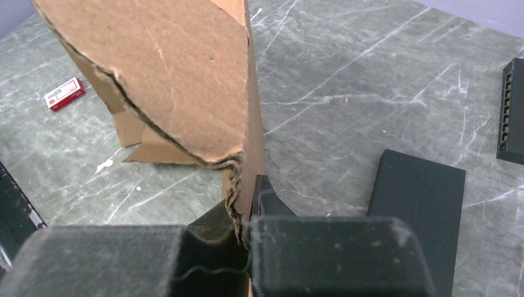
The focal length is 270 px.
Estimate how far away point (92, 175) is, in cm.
44.2
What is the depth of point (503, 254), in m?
0.316
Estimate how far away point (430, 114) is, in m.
0.401
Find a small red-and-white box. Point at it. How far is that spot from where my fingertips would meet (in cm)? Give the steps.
Where the fingertips would meet: pixel (256, 181), depth: about 14.9 cm
Small red-and-white box: pixel (70, 91), depth: about 51.2 cm
Ahead = object depth - fingertip depth = 51.2 - 14.9 = 36.3 cm
Right of the fingertips: about -37.4 cm
Down from the fingertips: about -12.7 cm
Distance = sqrt(ahead^2 + right^2 + down^2) = sqrt(36.3^2 + (-37.4)^2 + (-12.7)^2) = 53.6 cm
